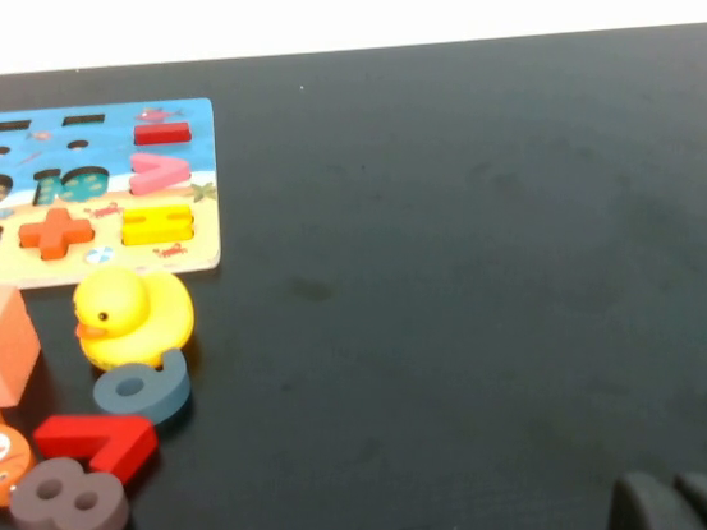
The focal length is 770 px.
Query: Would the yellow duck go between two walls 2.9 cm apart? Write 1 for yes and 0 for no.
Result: 0
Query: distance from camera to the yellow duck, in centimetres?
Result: 29.8 cm
